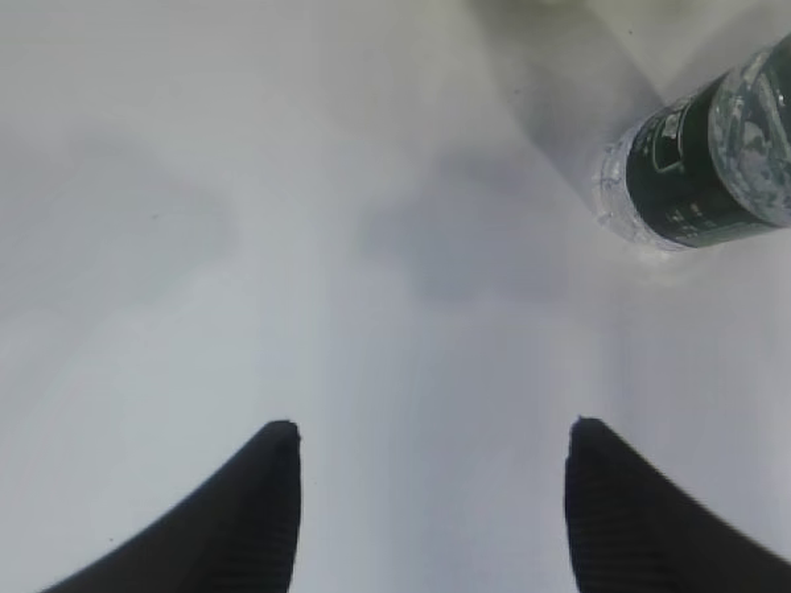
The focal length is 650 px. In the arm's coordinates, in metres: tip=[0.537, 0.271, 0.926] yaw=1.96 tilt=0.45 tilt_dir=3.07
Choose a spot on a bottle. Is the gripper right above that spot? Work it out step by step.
Bottle: pixel (741, 159)
Spot straight below the gripper: (355, 387)
Offset right in the image ≈ 0.102 m
Offset up in the image ≈ 0.075 m
Image right, in the arm's axes = (cos(yaw), sin(yaw)) = (cos(1.96), sin(1.96)) = (-0.379, 0.925)
Image up, in the arm's axes = (-sin(yaw), cos(yaw)) = (-0.925, -0.379)
Move = offset right × image right + offset up × image up = 0.102 × (-0.379, 0.925) + 0.075 × (-0.925, -0.379) = (-0.108, 0.066) m
Target = tip + move = (0.537, 0.271) + (-0.108, 0.066) = (0.429, 0.337) m
Distance to move = √((-0.108)² + 0.066²) = 0.127 m
Lined up (within 0.02 m)? 0.127 ≥ 0.02, so no
